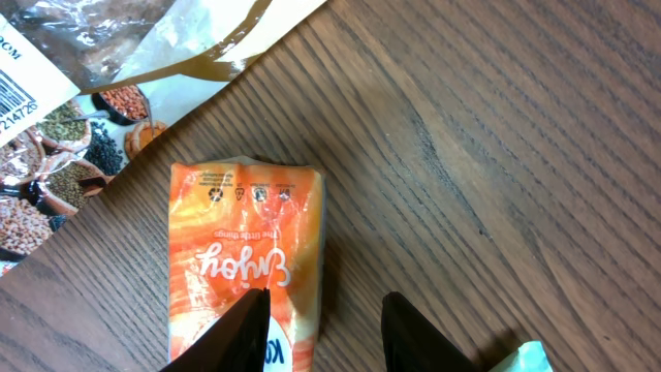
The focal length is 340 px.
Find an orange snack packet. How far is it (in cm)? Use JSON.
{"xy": [246, 203], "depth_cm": 10.9}
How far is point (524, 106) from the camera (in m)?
0.130
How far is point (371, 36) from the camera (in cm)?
13.0
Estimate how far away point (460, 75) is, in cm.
13.0
